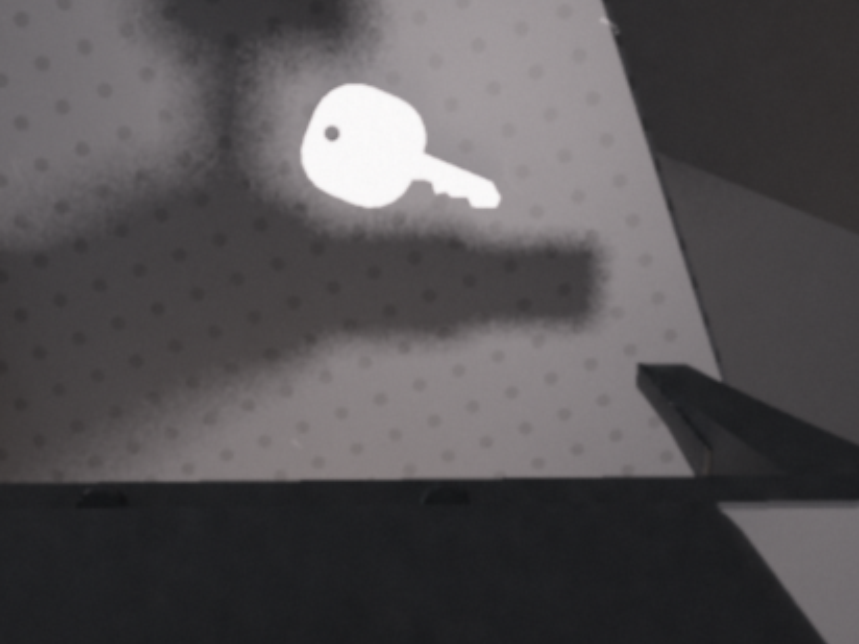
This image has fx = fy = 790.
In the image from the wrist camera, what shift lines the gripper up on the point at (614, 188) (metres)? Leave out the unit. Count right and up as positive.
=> (0.064, 0.023)
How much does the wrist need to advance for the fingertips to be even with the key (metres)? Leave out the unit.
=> 0.045
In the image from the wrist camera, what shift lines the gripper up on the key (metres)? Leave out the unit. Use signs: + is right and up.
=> (0.011, 0.032)
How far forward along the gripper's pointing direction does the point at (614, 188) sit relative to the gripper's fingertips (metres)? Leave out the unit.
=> 0.048
